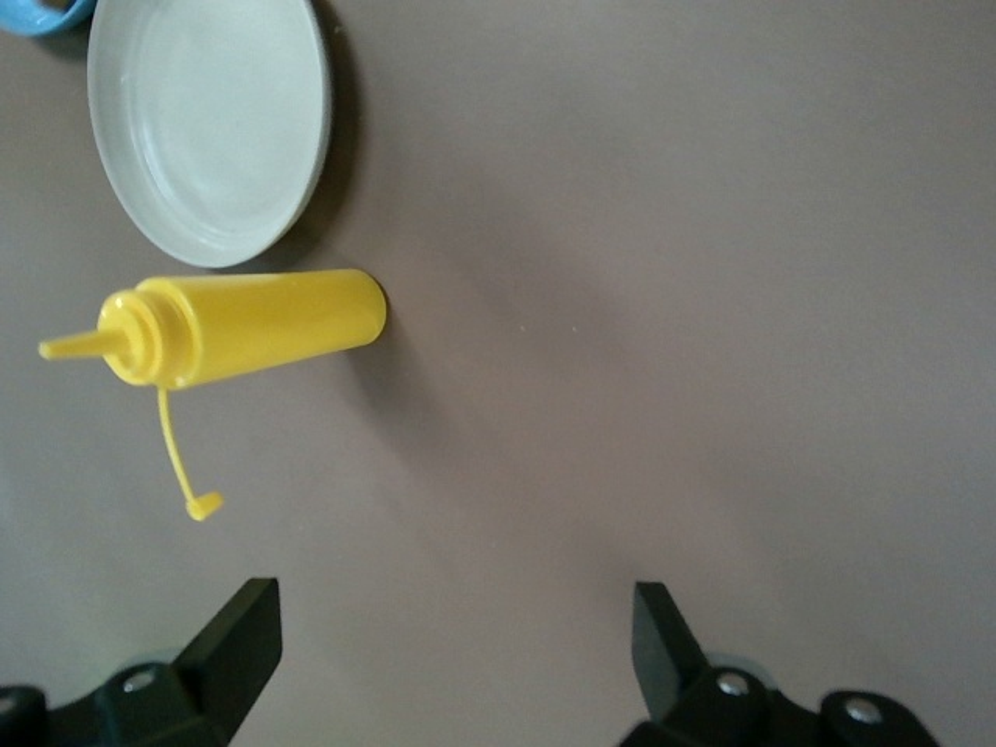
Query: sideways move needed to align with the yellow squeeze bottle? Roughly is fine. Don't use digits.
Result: left twelve centimetres
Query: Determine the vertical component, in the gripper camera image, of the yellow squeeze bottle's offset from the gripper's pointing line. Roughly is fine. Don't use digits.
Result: up seven centimetres
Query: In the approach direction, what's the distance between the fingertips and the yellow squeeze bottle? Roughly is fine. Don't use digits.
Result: eight centimetres
